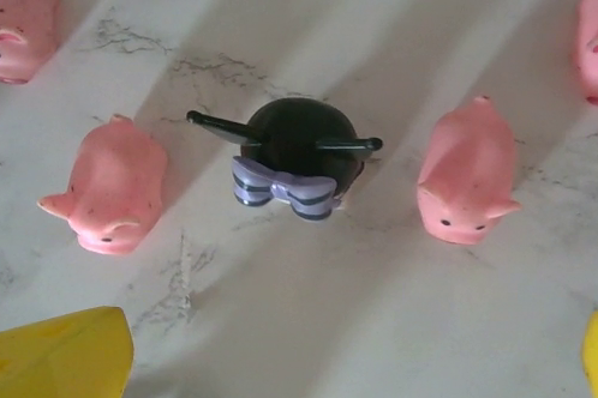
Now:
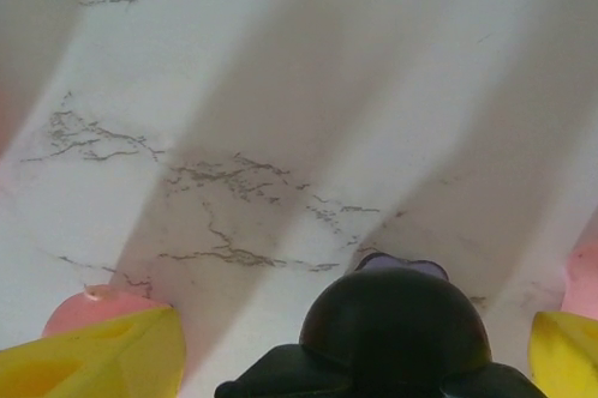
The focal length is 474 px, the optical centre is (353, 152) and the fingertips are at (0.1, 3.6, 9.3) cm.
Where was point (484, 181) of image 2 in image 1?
[384, 81]
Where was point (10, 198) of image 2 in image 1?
[64, 75]
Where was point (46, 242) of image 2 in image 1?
[84, 106]
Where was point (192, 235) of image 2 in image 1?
[184, 106]
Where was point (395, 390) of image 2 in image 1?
[292, 143]
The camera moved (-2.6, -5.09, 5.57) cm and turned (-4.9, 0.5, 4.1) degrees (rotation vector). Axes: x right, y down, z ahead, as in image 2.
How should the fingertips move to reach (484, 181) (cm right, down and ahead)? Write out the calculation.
In image 1: (384, 81)
Lens distortion: small
Without the rotation = (384, 81) rotated by (4.9, -0.5, -4.1) degrees = (374, 37)
Shift in y = 37 - 181 = -144 px
Pixels from centre = 37 - 152 = -115 px
Depth = (focal length · move down - pixels from centre · move ahead) / shift = (474 · (-5.09) - (-115) · 5.57) / (-144) = (-2412.66 - (-640.55)) / (-144) = -1772.11 / (-144) = 12.3 cm
Right of the camera = (x - centre x) · depth / focal length = (484 - 353) · 12.3 / 474 = 3.4 cm
Down from the camera = (y - centre y) · depth / focal length = (181 - 152) · 12.3 / 474 = 0.8 cm
From the fingertips = (right, down, depth) - fingertips = (3.4, 0.8, 12.3) - (0.1, 3.6, 9.3) = (3.3, -2.8, 3.0) cm
Between the fingers? no
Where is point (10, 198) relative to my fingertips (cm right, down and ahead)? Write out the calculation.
In image 1: (64, 75)
Lens distortion: small
Without the rotation = (64, 75) rotated by (4.9, -0.5, -4.1) degrees = (47, 54)
Shift in y = 54 - 198 = -144 px
Pixels from centre = 54 - 152 = -98 px
Depth = (focal length · move down - pixels from centre · move ahead) / shift = (474 · (-5.09) - (-98) · 5.57) / (-144) = (-2412.66 - (-545.86)) / (-144) = -1866.8 / (-144) = 13.0 cm
Right of the camera ≈ -9.6 cm
Down from the camera ≈ 1.3 cm
From the fingertips = (right, down, depth) - fingertips = (-9.6, 1.3, 13.0) - (0.1, 3.6, 9.3) = (-9.7, -2.3, 3.7) cm
Between the fingers? no
